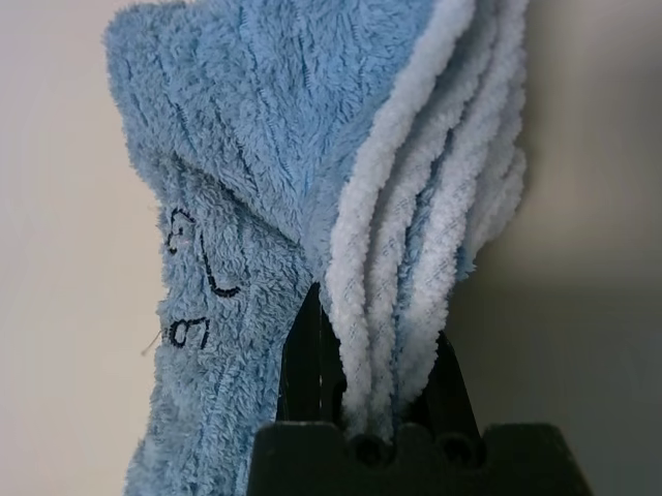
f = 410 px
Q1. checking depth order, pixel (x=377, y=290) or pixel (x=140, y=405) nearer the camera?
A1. pixel (x=377, y=290)

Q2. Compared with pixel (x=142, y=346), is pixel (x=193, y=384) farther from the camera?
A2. no

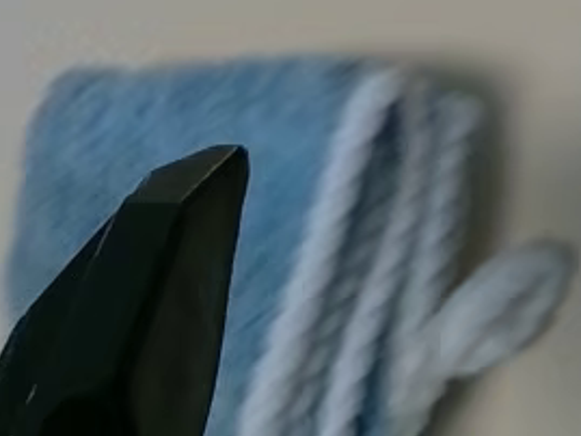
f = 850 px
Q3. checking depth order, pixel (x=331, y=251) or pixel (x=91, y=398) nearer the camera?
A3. pixel (x=91, y=398)

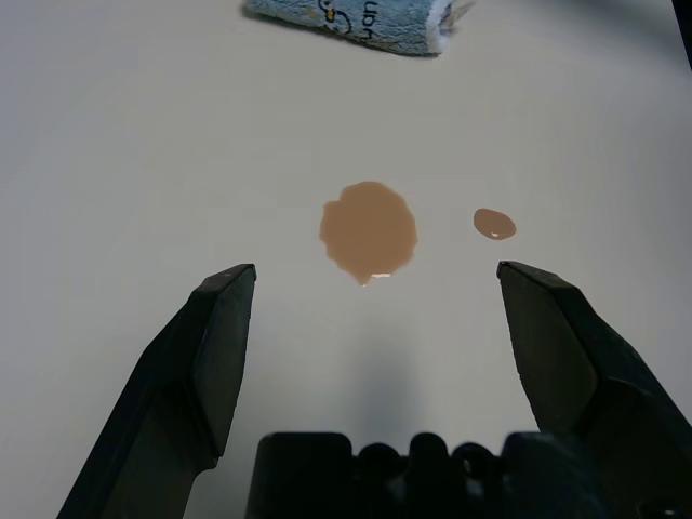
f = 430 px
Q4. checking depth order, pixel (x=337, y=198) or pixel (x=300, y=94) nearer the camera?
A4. pixel (x=337, y=198)

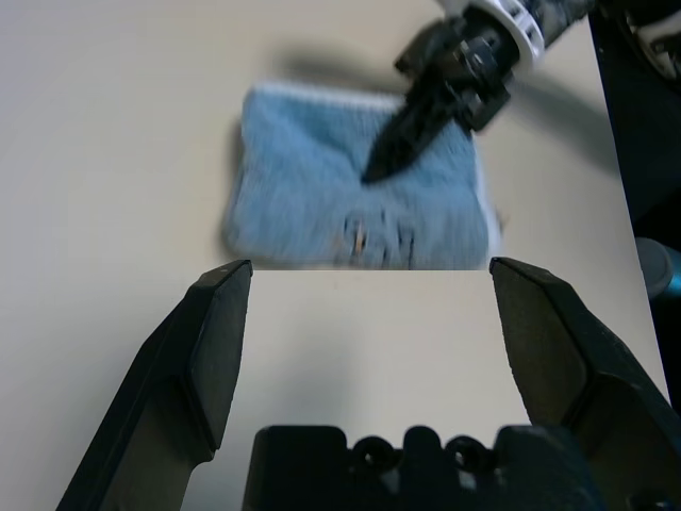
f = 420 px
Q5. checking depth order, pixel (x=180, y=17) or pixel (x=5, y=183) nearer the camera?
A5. pixel (x=5, y=183)

